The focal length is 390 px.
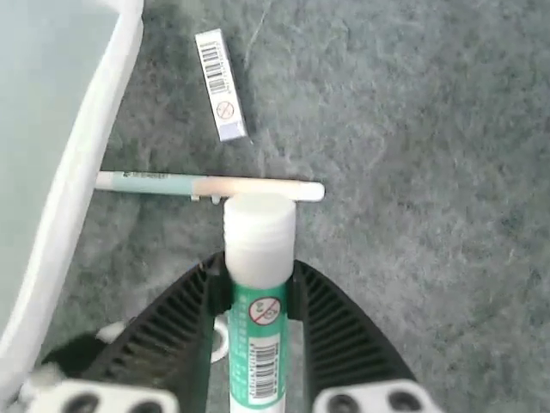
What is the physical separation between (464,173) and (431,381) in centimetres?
13.7

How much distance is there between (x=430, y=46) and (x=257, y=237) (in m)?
0.19

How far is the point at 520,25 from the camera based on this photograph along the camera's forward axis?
231 millimetres

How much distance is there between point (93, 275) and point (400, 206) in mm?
205

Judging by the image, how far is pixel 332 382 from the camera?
0.08 m

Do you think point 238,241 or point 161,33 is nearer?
point 238,241

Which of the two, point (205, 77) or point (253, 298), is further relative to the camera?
point (205, 77)

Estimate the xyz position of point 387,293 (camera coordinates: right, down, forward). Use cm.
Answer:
(6.7, 5.6, 25.0)

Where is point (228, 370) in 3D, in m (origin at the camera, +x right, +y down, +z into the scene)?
(-0.036, 0.109, 0.260)

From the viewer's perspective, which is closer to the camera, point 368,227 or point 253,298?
point 253,298

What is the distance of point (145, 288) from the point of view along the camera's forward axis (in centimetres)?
25.6

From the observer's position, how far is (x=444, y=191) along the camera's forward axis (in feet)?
0.79

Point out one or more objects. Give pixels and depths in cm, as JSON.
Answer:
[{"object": "green glue stick", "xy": [257, 229], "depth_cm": 11.1}]

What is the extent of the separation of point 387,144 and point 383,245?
0.06 metres

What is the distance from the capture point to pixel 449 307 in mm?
249

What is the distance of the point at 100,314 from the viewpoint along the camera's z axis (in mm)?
260

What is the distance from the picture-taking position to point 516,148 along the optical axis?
0.781 feet

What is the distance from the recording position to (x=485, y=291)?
9.72 inches
